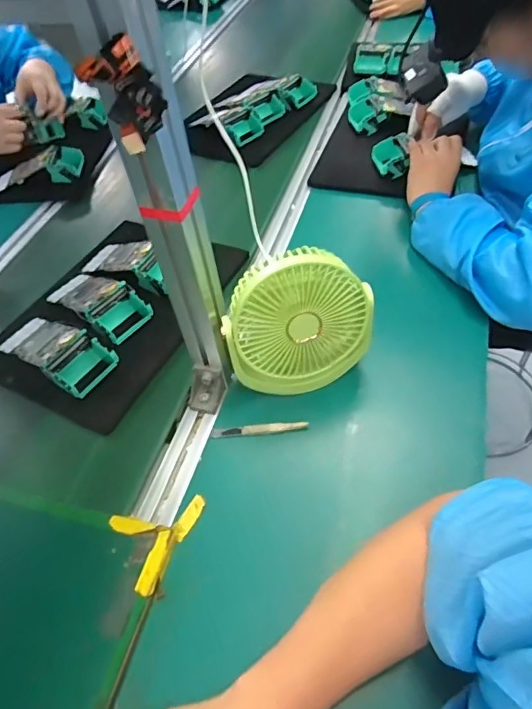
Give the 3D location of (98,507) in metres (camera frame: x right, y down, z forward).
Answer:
(-0.176, 0.162, 0.506)

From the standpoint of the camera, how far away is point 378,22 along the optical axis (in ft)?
4.603

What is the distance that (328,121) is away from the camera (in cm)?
101.4

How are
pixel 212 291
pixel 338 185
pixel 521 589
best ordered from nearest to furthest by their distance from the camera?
1. pixel 521 589
2. pixel 212 291
3. pixel 338 185

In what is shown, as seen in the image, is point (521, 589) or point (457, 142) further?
point (457, 142)

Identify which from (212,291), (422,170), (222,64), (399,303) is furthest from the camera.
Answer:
(222,64)

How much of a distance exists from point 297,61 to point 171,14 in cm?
48.0

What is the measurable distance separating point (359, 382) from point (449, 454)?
0.134 m

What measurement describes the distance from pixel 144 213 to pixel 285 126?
0.707m

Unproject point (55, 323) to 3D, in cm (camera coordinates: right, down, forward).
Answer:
(-29.2, -4.3, 66.7)

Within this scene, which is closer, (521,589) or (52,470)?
(521,589)

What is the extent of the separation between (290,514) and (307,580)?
6.7 cm

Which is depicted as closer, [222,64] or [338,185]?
[338,185]

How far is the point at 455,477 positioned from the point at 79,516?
1.302 ft

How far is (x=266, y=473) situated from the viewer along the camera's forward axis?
53.4cm

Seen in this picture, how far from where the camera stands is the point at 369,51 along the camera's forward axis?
3.618 ft

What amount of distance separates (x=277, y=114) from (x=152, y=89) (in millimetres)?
766

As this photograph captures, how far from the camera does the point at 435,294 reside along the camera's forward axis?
0.660m

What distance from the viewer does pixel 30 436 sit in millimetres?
591

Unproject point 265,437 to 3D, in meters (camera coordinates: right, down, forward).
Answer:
(-0.001, 0.095, 0.550)

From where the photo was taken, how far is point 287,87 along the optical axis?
3.391ft

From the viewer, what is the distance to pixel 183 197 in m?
0.397

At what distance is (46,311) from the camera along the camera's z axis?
0.700 m
